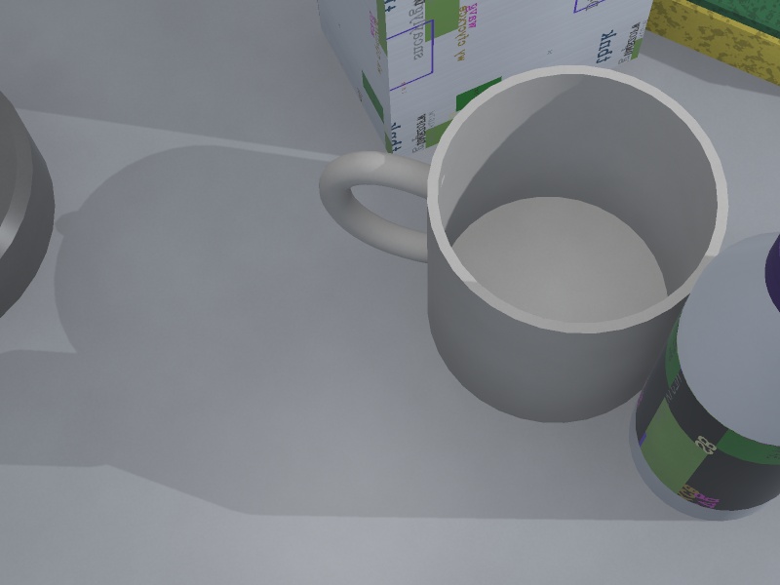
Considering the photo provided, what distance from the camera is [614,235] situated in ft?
1.430

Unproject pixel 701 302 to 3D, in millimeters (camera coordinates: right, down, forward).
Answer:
(78, 3, 316)

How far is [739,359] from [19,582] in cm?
23.5

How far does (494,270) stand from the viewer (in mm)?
432

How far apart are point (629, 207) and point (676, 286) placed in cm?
3.3

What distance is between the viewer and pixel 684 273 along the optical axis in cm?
39.7

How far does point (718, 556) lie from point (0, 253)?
0.247 meters

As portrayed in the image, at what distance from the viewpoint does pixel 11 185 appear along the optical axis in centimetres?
41.5

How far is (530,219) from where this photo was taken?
1.441ft

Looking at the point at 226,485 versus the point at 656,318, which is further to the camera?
the point at 226,485

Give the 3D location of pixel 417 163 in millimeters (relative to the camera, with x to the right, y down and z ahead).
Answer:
(8, -38, 372)

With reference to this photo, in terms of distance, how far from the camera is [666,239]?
0.415m

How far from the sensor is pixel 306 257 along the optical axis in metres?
0.440

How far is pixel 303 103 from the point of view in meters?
0.464

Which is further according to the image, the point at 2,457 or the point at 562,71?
the point at 2,457

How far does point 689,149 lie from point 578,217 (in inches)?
2.98
